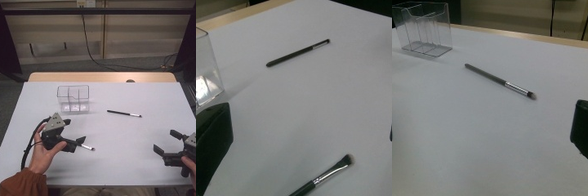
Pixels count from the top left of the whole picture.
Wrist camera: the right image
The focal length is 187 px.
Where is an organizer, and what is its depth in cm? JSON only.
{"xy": [422, 29], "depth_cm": 38.6}
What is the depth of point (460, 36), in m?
0.506
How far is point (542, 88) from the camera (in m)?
0.280
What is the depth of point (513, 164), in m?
0.182
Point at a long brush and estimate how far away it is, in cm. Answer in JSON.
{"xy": [499, 80], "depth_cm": 30.1}
